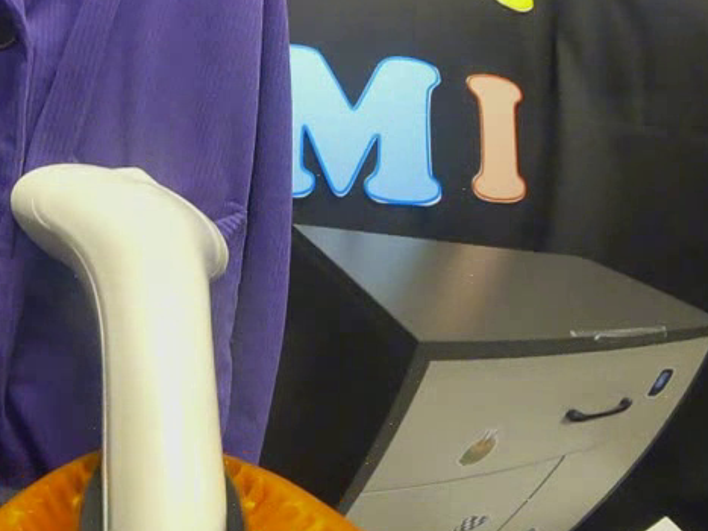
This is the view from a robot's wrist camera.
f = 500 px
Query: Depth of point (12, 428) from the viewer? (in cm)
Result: 20.9 cm.
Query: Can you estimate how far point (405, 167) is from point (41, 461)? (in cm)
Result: 80.7 cm.
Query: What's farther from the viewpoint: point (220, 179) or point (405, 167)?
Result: Point (405, 167).
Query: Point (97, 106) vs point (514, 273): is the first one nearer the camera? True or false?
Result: True.
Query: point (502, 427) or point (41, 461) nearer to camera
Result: Point (41, 461).
